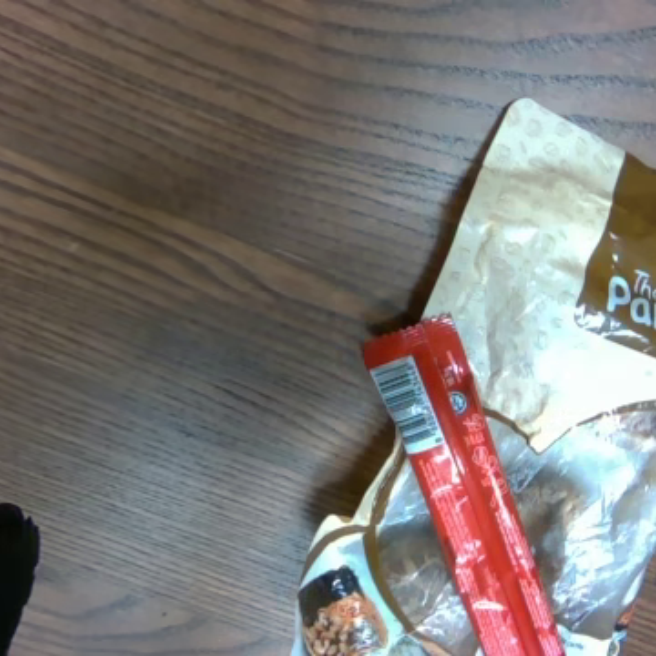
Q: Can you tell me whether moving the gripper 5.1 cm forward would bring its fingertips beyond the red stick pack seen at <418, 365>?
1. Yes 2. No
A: 2.
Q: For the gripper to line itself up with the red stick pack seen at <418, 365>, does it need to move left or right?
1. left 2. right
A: 2.
